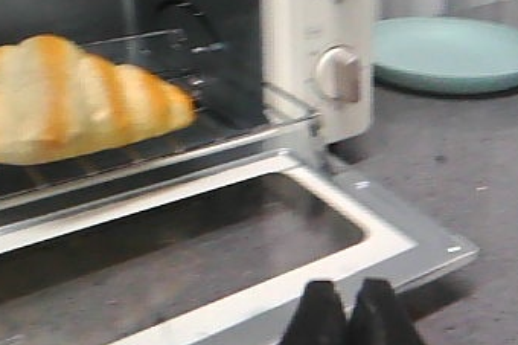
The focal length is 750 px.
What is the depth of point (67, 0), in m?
0.574
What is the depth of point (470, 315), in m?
0.385
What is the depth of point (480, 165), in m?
0.546
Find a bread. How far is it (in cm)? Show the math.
Location: (35, 101)
Opposite edges: (9, 46), (33, 164)
Size in pixels = √((33 - 9)² + (164 - 46)²) = 120 px
True size ≈ 5.7 cm
Depth = focal length · true size / size in pixels = 750 · 5.7 / 120 = 35.6 cm
